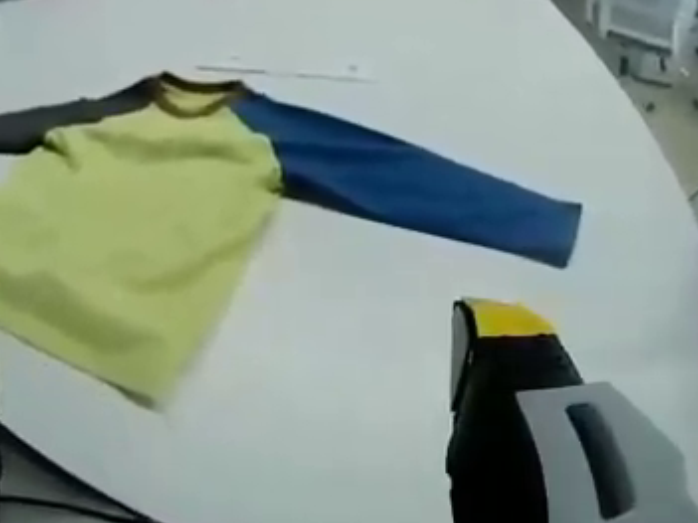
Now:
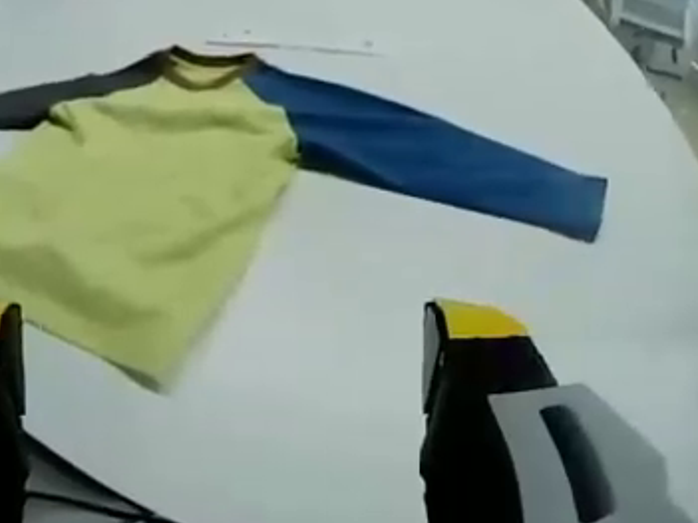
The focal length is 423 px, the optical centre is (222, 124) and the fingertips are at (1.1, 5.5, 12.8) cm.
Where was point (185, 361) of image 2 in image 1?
[180, 383]
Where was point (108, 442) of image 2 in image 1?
[108, 456]
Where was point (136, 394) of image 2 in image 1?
[133, 413]
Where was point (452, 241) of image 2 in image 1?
[430, 269]
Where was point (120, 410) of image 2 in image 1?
[118, 428]
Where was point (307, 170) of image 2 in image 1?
[290, 199]
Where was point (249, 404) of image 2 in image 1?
[238, 422]
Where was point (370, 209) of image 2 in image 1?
[352, 238]
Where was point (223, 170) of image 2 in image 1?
[211, 198]
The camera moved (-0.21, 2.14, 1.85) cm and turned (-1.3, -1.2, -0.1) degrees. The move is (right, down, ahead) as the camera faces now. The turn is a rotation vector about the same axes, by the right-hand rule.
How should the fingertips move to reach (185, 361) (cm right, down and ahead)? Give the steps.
Match in image 1: (180, 383)
Lens distortion: too large to triangulate
Estimated depth ~ 23.9 cm
Right of the camera ~ -2.4 cm
Down from the camera ~ 15.2 cm
Offset = (right, down, depth) - fingertips = (-2.4, 15.2, 23.9) - (1.1, 5.5, 12.8) = (-3.5, 9.7, 11.1) cm
Between the fingers? no
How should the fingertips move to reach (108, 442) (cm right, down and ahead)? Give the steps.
Match in image 1: (108, 456)
Lens distortion: too large to triangulate
Estimated depth ~ 19.3 cm
Right of the camera ~ -6.8 cm
Down from the camera ~ 19.1 cm
Offset = (right, down, depth) - fingertips = (-6.8, 19.1, 19.3) - (1.1, 5.5, 12.8) = (-7.9, 13.6, 6.5) cm
Between the fingers? no
